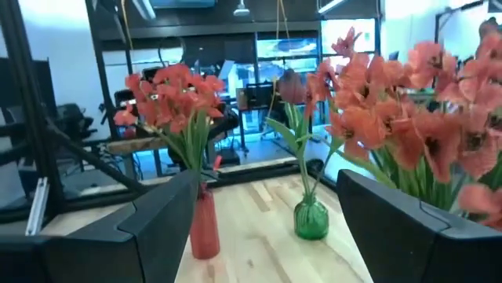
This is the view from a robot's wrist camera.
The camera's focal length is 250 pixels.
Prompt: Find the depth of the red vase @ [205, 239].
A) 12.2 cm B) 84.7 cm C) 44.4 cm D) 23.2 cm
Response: C) 44.4 cm

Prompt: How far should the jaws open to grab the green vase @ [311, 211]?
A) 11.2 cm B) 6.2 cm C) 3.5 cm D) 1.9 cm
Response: B) 6.2 cm

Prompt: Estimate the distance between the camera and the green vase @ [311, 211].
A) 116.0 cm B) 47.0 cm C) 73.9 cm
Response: B) 47.0 cm

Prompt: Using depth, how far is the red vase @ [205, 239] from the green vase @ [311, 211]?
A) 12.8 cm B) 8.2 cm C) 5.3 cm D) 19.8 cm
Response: D) 19.8 cm

